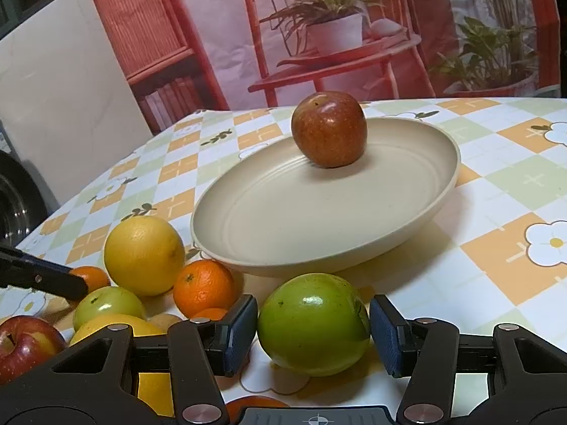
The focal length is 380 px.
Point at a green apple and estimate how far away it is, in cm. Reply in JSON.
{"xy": [314, 324], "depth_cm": 12.4}
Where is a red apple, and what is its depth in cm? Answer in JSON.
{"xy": [21, 347], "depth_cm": 15.5}
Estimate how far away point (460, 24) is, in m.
0.879
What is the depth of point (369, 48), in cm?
88.4
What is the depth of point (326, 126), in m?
0.284
